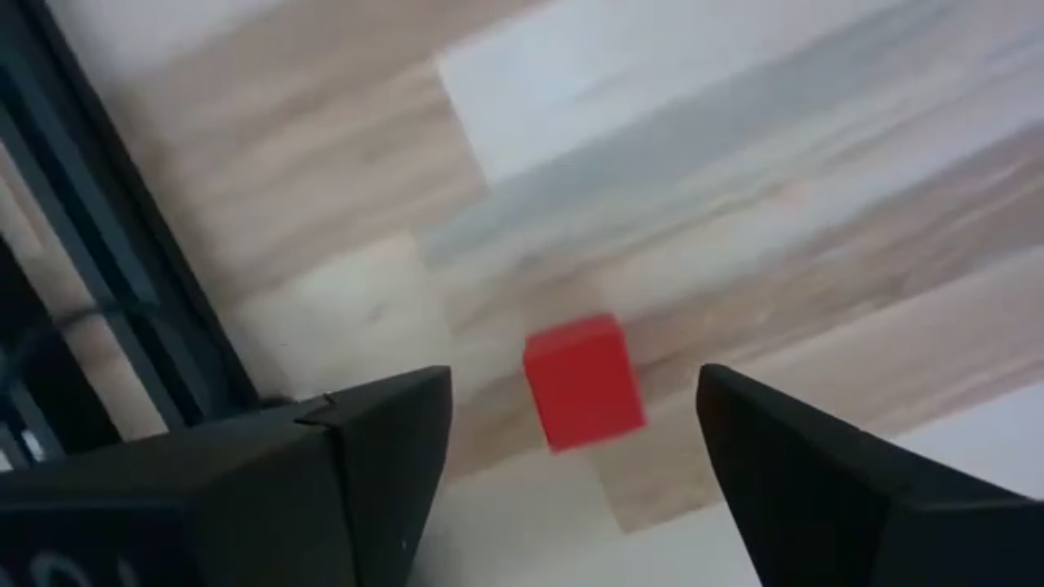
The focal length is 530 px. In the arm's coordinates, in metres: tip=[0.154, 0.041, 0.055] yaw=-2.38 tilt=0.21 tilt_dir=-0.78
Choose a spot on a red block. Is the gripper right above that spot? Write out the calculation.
Red block: pixel (578, 364)
Spot straight below the gripper: (562, 338)
Gap right in the image: about 0.004 m
Gap up in the image: about -0.008 m
Image right, in the arm's axes = (cos(yaw), sin(yaw)) = (cos(-2.38), sin(-2.38)) = (-0.724, -0.690)
Image up, in the arm's axes = (-sin(yaw), cos(yaw)) = (0.690, -0.724)
Move = gap right * image right + gap up * image up = 0.004 * (-0.724, -0.690) + (-0.008) * (0.690, -0.724) = (-0.008, 0.003) m
Target = tip + move = (0.154, 0.041) + (-0.008, 0.003) = (0.146, 0.044) m
Distance to move = sqrt((-0.008)^2 + 0.003^2) = 0.009 m
Lined up (within 0.02 m)? 0.009 < 0.02, so yes
